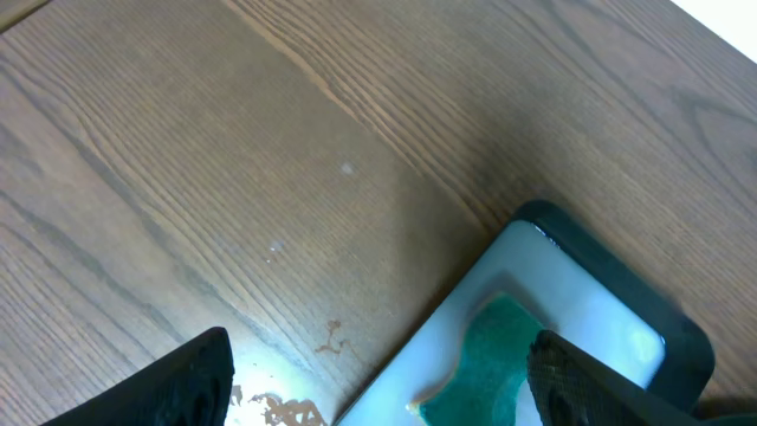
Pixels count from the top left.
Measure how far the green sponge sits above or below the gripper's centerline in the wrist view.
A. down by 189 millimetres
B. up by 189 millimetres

A.

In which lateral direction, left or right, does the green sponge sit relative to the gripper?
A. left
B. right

B.

